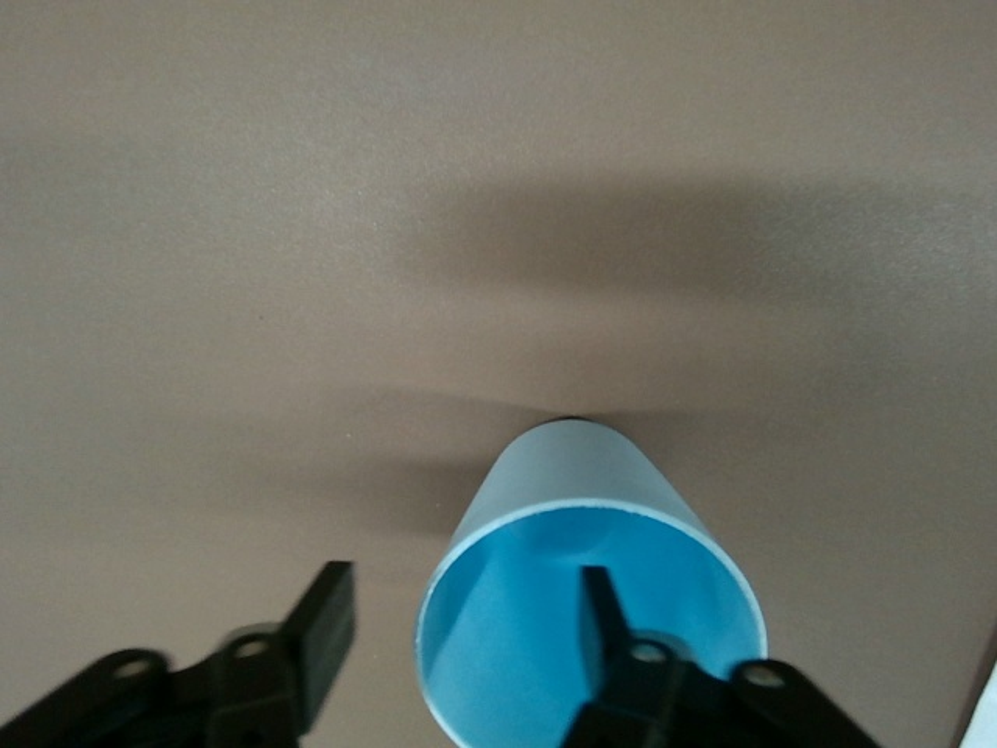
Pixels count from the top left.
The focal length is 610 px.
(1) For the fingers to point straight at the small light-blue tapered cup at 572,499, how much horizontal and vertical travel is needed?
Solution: right 25 millimetres, up 41 millimetres
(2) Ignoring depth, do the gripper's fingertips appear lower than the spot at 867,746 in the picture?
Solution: no
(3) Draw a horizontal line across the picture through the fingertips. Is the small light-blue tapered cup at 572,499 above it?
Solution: yes
